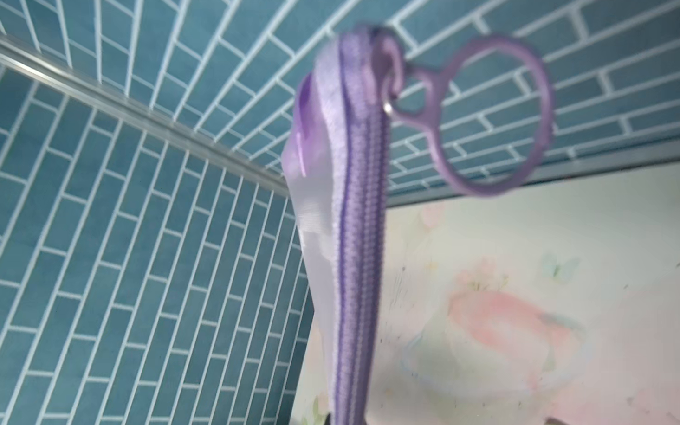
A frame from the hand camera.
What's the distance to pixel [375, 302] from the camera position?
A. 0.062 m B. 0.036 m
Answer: A.
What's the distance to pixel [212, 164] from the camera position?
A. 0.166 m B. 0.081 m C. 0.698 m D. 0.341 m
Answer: C.
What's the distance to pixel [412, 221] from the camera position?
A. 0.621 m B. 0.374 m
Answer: A.
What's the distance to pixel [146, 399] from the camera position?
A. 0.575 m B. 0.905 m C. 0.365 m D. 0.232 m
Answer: A.
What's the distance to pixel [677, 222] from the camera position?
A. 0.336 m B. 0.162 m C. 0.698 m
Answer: A.
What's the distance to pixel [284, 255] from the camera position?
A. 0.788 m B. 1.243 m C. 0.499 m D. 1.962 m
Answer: A.
